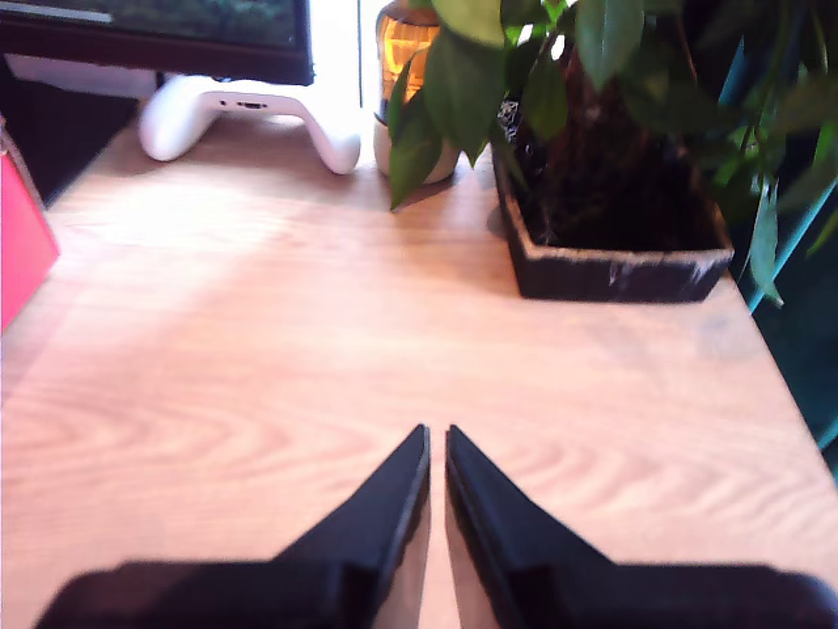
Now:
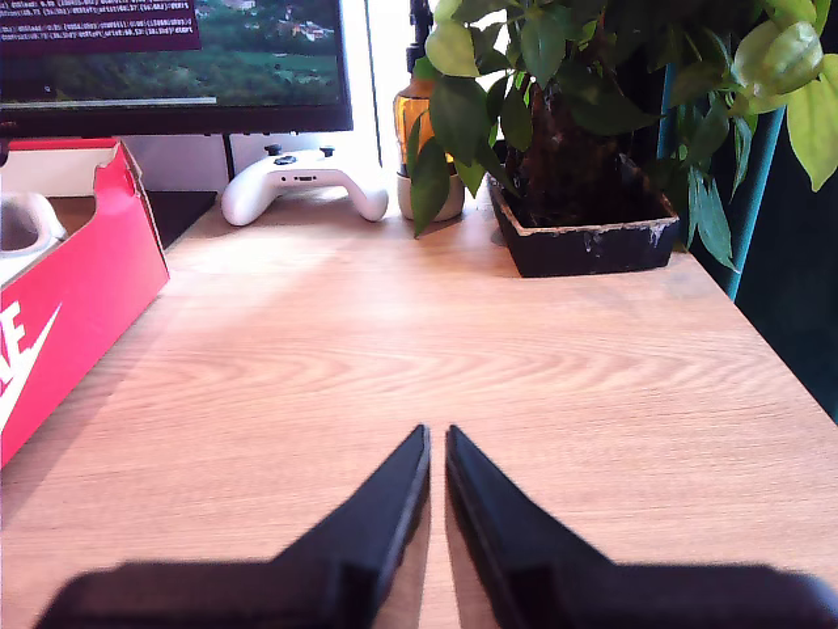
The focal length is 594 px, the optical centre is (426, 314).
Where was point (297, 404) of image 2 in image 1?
[213, 502]
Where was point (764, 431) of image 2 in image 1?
hidden
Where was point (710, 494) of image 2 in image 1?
out of view
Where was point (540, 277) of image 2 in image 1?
[545, 299]
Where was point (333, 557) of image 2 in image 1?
on the gripper
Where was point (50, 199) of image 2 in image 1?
out of view
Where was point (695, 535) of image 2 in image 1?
out of view
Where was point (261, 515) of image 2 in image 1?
out of view
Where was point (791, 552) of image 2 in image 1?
out of view
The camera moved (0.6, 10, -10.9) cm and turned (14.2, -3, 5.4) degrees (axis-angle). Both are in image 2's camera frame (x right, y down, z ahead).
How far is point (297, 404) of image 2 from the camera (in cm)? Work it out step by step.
Match in image 1: (213, 502)
Lens distortion: small
Corrected for the turn = (213, 502) rotated by (-14.2, 3, -5.4) degrees = (251, 697)
Shift in y = 697 - 404 = 293 px
Pixels from centre = 697 - 314 = 383 px
Depth = (focal length * move down - pixels from centre * move ahead) / shift = (594 * 10 - 383 * (-10.9)) / 293 = (5940 - (-4174.7)) / 293 = 10114.7 / 293 = 34.5 cm
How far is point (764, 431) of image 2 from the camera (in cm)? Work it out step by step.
Match in image 1: hidden, so can't triangulate
Estimated depth ~ 30.9 cm
